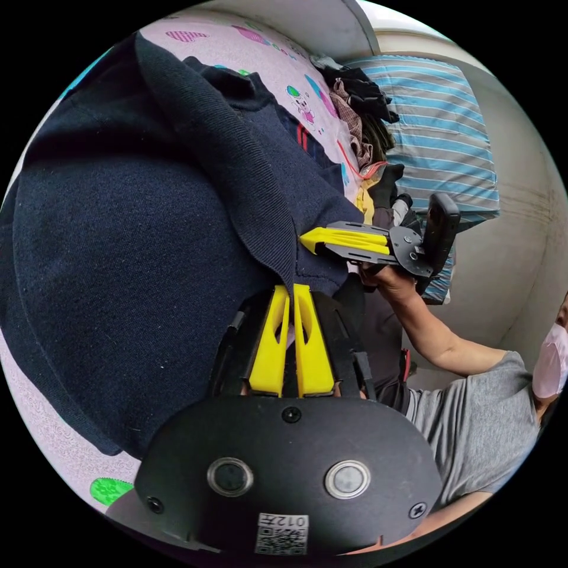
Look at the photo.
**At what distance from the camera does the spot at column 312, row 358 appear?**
Estimated at 7.3 centimetres.

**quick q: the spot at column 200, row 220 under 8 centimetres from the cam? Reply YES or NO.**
NO

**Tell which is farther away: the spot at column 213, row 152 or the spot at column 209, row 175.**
The spot at column 209, row 175.

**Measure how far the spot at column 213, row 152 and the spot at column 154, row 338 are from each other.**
I get 17.8 centimetres.

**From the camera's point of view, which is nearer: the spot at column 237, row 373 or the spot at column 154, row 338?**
The spot at column 237, row 373 sits closer.

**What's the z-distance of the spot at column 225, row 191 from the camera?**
Roughly 15.0 centimetres from the viewpoint.

